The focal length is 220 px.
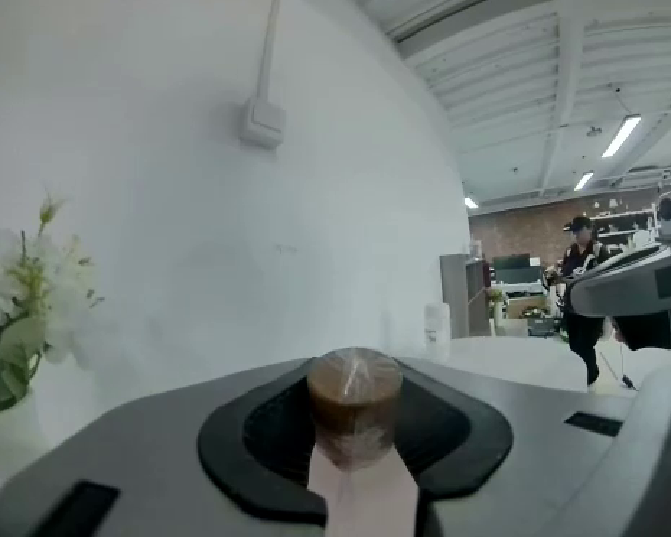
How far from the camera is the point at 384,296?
2.397 ft

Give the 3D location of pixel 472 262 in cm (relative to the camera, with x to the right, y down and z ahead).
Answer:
(86.8, -2.9, 122.8)

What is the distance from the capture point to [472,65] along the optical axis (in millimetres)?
1210

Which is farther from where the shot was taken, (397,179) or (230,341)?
(397,179)

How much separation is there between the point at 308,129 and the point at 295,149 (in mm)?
90

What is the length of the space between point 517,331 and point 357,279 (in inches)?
62.11

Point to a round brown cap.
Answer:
(354, 397)

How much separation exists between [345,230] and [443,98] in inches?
89.49

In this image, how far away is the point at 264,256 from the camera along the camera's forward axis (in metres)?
0.431

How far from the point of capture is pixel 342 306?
22.88 inches

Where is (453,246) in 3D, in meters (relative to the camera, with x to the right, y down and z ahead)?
(0.846, -0.151, 1.419)

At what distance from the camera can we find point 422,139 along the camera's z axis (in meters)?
1.148

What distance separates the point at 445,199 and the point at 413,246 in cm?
71.2

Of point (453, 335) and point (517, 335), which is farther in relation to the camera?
point (517, 335)

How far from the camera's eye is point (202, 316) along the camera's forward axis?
1.122ft

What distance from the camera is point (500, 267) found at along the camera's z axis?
3.256 m

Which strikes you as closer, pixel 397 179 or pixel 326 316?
pixel 326 316

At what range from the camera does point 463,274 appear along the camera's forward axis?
1.068 m
